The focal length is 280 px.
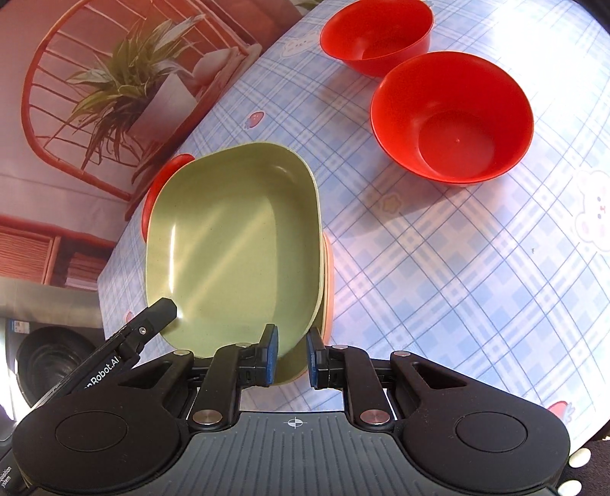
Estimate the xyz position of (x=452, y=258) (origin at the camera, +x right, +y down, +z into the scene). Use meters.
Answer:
(0.115, -0.006, 0.182)

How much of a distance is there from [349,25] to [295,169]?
217 mm

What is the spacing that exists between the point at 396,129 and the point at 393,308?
0.450 ft

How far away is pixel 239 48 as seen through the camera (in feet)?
1.394

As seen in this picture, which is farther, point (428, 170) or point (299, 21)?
point (299, 21)

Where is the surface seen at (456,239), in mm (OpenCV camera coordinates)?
(119, -20, 182)

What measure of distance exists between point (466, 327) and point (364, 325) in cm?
7.8

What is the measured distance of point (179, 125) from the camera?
0.481m

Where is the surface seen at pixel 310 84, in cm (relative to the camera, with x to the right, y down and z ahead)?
(2.1, -21.2, 28.4)

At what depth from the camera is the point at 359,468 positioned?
0.042 m

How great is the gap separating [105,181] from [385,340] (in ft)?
1.901

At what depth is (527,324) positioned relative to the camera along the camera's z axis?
142 millimetres

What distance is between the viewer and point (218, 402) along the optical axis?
0.203 feet

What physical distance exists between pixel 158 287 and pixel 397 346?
0.190 m

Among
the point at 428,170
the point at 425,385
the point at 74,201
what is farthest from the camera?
the point at 74,201

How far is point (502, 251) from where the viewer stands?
0.161 metres

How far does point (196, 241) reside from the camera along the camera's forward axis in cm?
22.8

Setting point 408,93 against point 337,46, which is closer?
point 408,93

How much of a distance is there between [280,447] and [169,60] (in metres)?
0.554

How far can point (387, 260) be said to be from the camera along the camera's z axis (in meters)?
0.210

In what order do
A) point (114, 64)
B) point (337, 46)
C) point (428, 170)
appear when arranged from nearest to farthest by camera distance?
point (428, 170) → point (337, 46) → point (114, 64)

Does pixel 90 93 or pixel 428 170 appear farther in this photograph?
pixel 90 93

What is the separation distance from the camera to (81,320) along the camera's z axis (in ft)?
3.819
